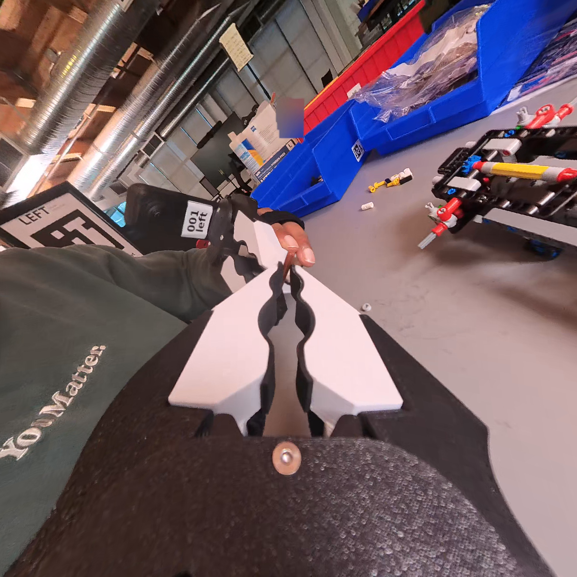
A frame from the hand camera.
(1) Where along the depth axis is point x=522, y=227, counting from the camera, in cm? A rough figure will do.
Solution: 13 centimetres
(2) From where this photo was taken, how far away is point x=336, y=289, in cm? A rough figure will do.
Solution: 28 centimetres
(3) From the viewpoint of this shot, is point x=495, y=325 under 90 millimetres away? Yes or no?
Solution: no
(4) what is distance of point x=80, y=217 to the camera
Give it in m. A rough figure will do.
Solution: 0.69 metres
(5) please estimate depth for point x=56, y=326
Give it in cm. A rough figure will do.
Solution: 25 centimetres
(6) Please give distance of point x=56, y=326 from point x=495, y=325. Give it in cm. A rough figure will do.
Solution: 38 centimetres
